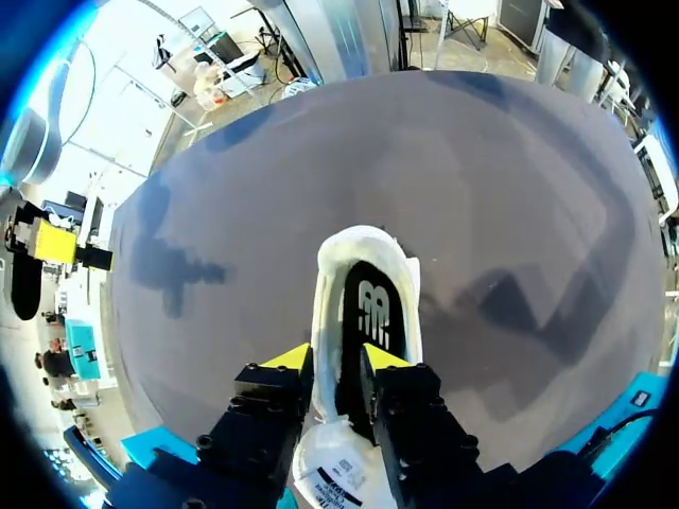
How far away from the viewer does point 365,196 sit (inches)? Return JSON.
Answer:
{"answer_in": 9.8}
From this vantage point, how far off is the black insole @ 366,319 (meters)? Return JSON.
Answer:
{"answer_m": 0.134}
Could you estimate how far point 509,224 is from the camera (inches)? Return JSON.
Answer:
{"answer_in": 7.9}
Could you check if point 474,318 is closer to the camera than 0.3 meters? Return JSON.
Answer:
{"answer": true}
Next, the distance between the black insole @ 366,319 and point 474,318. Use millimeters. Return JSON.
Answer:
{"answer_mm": 144}
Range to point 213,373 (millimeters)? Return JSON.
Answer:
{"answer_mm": 267}
